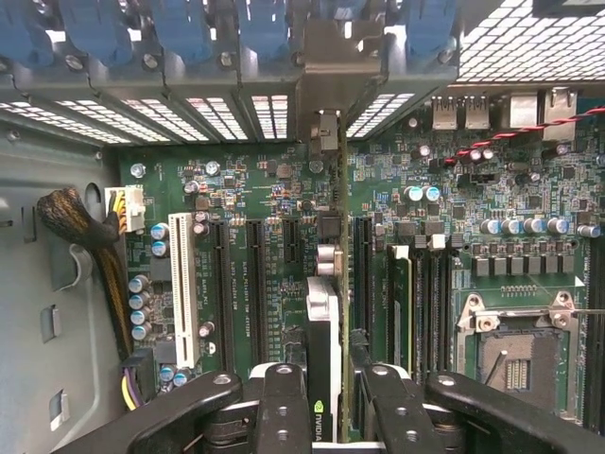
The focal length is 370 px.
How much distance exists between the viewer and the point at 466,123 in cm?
20.0

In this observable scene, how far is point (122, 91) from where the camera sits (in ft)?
0.348

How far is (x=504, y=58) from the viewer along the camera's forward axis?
14.6 cm

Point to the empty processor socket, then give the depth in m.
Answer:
[515, 350], 0.225 m

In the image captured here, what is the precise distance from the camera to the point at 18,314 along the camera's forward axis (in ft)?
0.456

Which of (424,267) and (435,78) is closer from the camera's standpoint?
(435,78)

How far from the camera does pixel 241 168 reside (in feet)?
0.696

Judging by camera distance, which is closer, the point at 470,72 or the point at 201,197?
the point at 470,72

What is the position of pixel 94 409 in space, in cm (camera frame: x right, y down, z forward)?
(-10.6, 9.1, 18.9)

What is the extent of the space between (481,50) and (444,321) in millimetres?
149

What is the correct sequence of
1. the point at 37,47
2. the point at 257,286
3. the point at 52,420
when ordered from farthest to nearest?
the point at 257,286 > the point at 52,420 > the point at 37,47

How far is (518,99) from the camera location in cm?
18.7

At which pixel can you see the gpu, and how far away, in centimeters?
[323, 323], 12.7 centimeters

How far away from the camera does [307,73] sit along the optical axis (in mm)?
101

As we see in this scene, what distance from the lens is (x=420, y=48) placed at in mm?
97

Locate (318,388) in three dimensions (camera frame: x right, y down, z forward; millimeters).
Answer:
(6, 53, 126)

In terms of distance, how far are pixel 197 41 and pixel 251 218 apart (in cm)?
12.9

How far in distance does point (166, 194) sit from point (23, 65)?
11.6 centimetres

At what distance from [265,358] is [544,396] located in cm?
17.5
